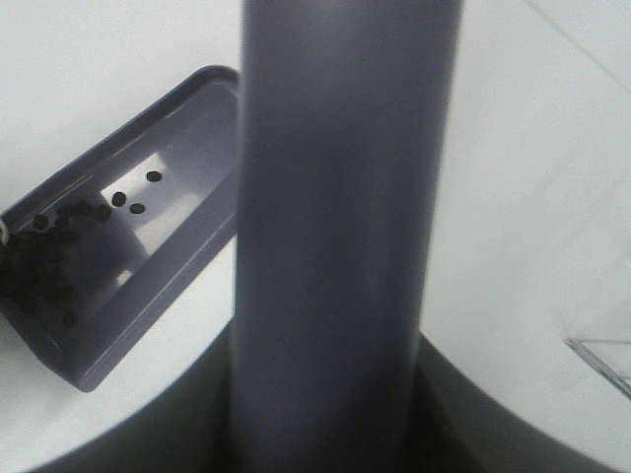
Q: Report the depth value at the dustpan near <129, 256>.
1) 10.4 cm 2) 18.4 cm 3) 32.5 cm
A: 3)
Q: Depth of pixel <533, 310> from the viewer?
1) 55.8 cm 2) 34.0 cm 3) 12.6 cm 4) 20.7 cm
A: 2)
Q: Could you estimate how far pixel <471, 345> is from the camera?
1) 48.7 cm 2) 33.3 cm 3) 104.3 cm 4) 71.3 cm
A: 2)
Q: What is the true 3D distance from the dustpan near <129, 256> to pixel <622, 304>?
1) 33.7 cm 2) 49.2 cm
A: 1)
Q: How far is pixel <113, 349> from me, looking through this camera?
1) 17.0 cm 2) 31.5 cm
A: 2)
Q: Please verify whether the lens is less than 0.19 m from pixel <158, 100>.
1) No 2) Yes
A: 1)
